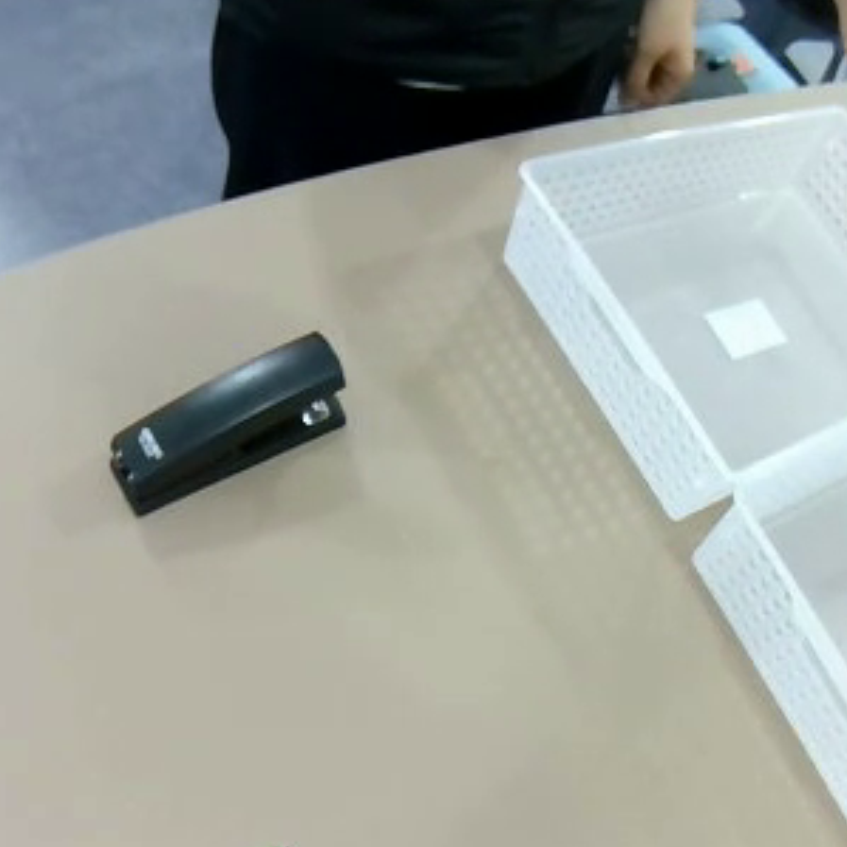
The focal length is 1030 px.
The length of the black stapler is what?
a. 11.7 cm
b. 4.2 cm
c. 7.1 cm
d. 2.6 cm
a.
How much distance separates the camera from the black stapler?
a. 46.7 cm
b. 22.4 cm
a.
